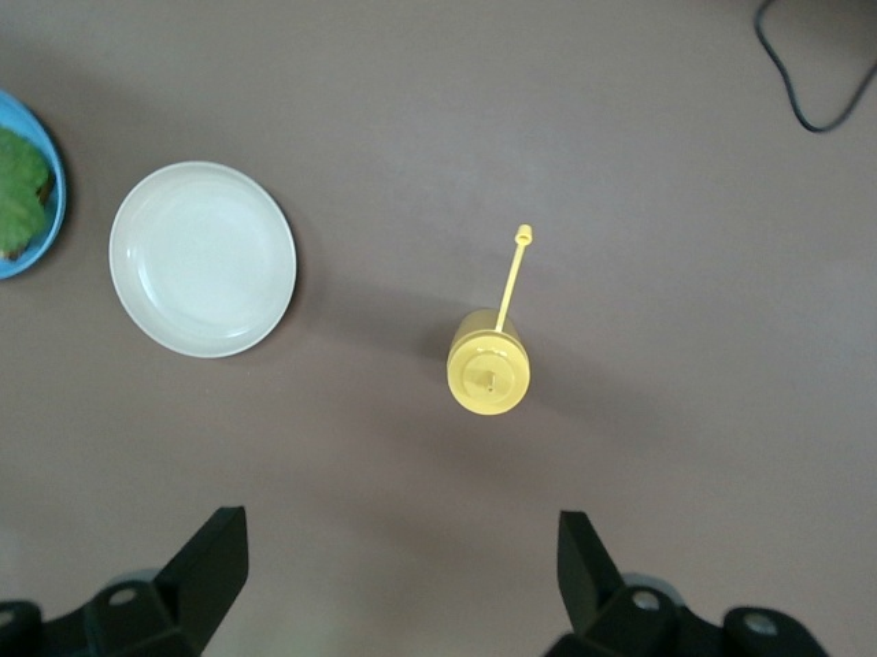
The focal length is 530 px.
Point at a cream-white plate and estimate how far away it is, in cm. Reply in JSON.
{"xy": [202, 247], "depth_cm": 55.7}
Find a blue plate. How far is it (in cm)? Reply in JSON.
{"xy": [34, 136], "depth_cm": 53.9}
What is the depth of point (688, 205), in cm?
52.1
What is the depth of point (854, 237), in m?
0.514
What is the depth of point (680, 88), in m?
0.504
